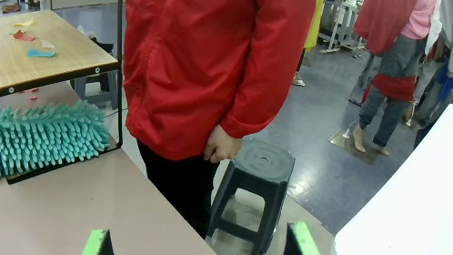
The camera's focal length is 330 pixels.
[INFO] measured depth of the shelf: 452 mm
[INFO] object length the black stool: 425 mm
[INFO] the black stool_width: 275 mm
